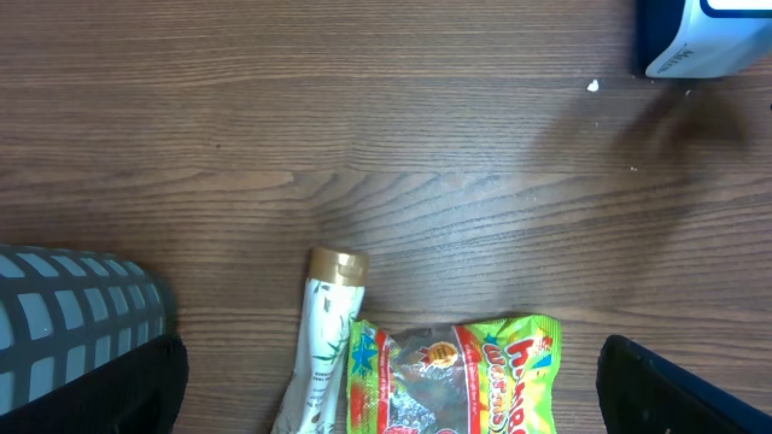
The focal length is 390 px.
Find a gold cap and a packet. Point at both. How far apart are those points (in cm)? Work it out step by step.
Gold cap: at (339, 267), depth ~ 30.3 cm
Packet: at (456, 379), depth ~ 30.5 cm
Difference in the image plane ~ 12.7 cm
Depth difference = 30.5 - 30.3 = 0.2 cm
Straight-line distance = sqrt(difference in the image plane**2 + depth difference**2) = sqrt(12.7**2 + 0.2**2) = 12.7 cm
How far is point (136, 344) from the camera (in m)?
0.26
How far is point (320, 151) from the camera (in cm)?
35.7
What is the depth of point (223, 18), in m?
0.36
